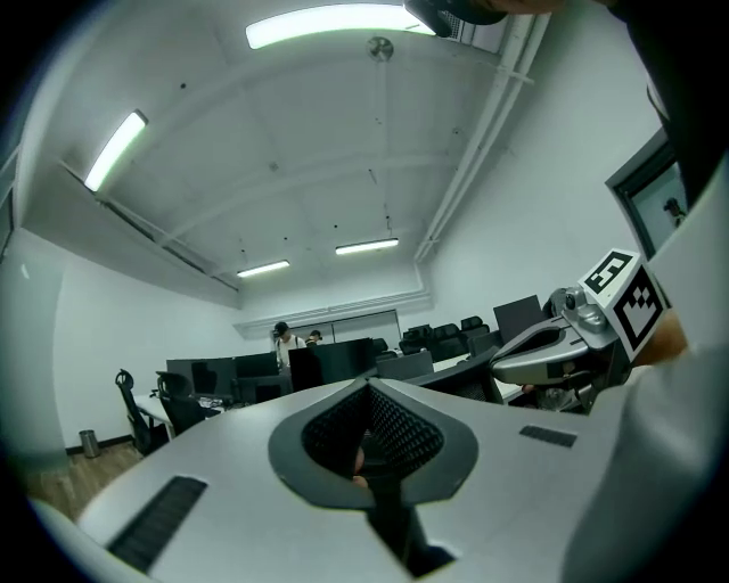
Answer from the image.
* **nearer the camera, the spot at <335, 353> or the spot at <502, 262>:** the spot at <335, 353>
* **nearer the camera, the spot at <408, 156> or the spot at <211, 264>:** the spot at <408, 156>
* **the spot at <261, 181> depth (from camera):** 2.1 meters
